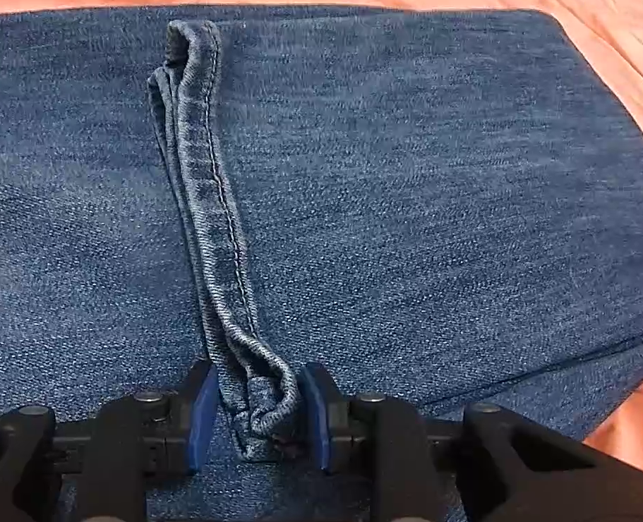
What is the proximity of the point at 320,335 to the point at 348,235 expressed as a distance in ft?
0.123

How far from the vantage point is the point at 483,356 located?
15.9 centimetres

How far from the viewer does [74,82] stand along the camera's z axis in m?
0.188

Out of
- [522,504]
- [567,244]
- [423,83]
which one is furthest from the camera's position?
[423,83]

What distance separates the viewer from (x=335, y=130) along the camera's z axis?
0.664 feet

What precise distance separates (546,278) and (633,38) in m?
0.338

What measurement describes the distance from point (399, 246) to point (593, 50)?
0.916 feet

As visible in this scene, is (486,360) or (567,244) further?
(567,244)

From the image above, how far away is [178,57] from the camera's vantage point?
0.659 feet

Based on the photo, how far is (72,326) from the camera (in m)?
0.136

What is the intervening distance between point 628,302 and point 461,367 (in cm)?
8.7

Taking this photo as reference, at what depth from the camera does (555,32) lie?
0.302m

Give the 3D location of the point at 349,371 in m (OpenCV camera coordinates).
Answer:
(0.008, 0.031, 0.149)

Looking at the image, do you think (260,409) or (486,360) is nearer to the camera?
(260,409)

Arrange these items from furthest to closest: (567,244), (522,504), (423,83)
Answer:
(423,83)
(567,244)
(522,504)

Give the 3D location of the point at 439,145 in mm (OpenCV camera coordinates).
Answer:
(49, -47, 212)

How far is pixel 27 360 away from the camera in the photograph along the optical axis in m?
0.127

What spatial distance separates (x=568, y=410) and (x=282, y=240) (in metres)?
0.109

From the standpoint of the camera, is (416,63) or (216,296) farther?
(416,63)

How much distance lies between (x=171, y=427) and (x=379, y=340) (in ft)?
0.248

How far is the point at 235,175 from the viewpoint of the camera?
17.7 centimetres

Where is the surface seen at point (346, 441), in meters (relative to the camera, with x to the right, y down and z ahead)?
(0.005, 0.034, 0.096)

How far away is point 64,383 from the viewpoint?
0.127 m
